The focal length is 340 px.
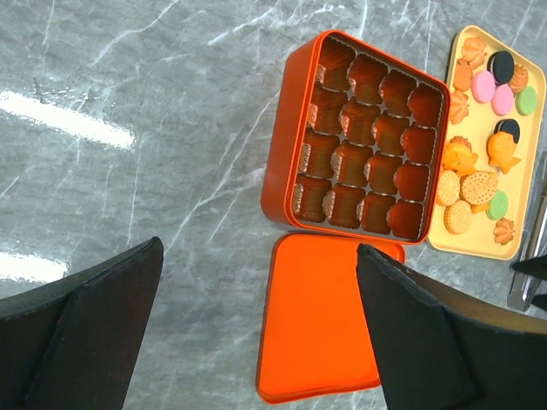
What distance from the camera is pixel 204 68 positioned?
0.32 m

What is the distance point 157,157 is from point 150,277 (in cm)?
19.0

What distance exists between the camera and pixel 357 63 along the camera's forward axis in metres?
0.34

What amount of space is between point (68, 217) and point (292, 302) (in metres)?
0.23

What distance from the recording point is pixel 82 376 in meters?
0.09

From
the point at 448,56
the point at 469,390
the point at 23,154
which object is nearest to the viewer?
the point at 469,390

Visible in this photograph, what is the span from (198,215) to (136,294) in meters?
0.20

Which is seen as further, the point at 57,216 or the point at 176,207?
the point at 176,207

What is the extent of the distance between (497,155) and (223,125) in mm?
410

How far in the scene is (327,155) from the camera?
35.3cm

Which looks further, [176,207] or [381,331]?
[176,207]

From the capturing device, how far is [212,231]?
1.080 feet

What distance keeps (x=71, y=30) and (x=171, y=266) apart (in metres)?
0.21

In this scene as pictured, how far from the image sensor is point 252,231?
0.35 metres

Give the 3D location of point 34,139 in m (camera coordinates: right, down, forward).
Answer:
(-0.186, -0.051, 0.261)

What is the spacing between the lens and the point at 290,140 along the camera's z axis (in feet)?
1.03

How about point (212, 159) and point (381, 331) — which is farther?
point (212, 159)

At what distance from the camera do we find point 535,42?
54.6 centimetres

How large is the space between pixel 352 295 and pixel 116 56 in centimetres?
35.0

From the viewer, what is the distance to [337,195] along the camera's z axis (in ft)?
1.14

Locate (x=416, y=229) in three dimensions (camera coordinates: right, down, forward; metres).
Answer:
(0.159, 0.028, 0.378)

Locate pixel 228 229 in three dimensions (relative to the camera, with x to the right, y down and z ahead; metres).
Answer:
(-0.045, 0.024, 0.336)

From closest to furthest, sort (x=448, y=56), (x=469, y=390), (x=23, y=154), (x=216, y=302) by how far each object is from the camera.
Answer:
1. (x=469, y=390)
2. (x=23, y=154)
3. (x=216, y=302)
4. (x=448, y=56)
